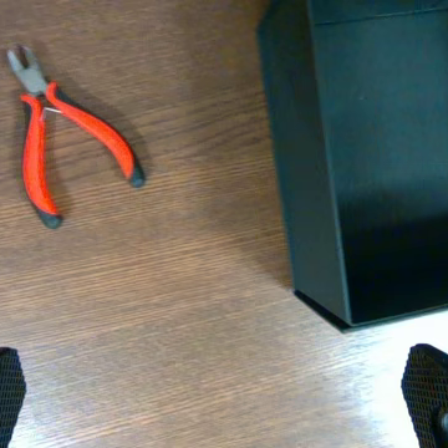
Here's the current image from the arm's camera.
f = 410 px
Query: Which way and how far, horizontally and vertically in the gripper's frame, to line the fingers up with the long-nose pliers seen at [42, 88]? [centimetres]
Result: 10.4 cm left and 3.9 cm up
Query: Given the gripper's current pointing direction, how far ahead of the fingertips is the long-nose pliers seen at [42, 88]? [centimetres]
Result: 18.4 cm
